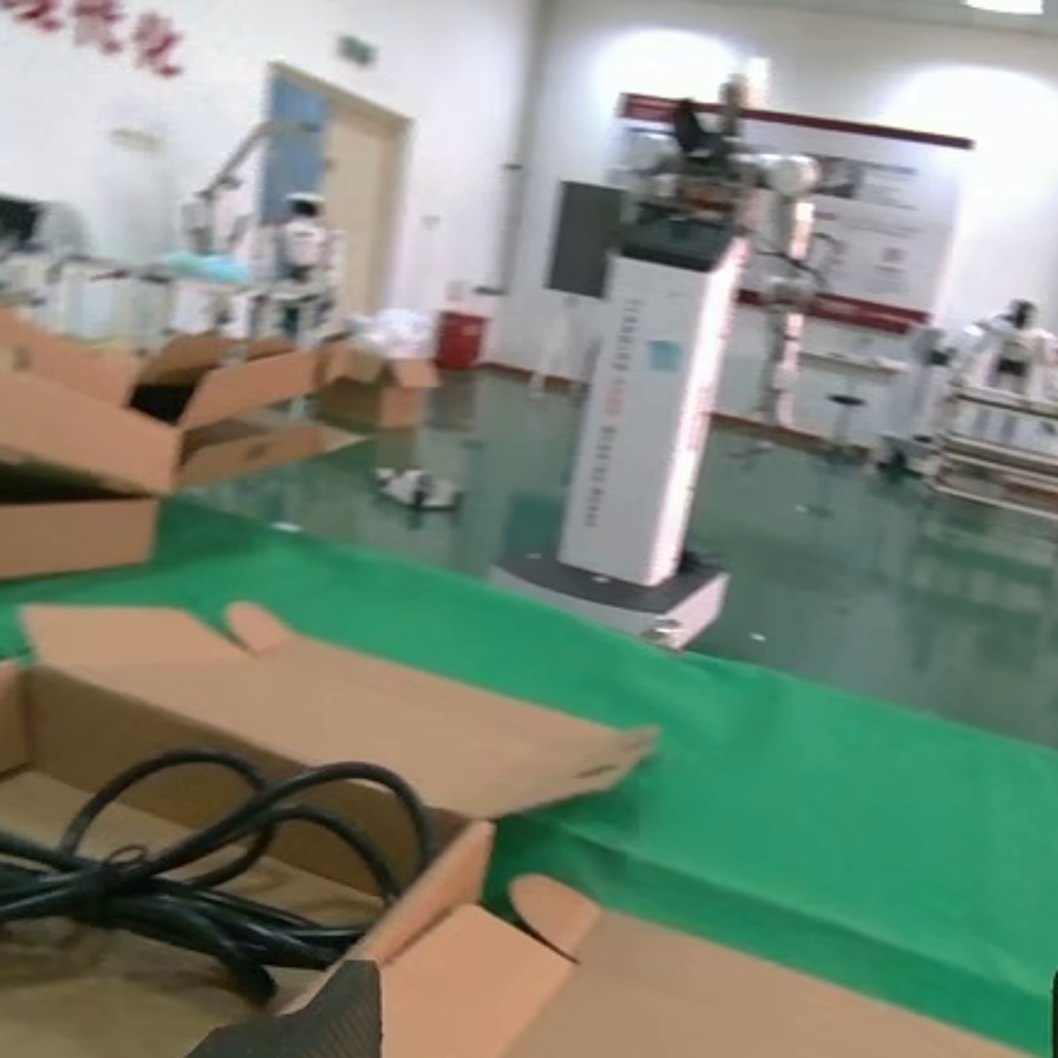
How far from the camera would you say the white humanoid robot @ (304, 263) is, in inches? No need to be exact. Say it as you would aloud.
two hundred eighteen inches
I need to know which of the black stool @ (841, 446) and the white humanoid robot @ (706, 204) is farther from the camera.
the black stool
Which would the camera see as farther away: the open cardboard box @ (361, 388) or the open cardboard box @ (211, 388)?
the open cardboard box @ (361, 388)
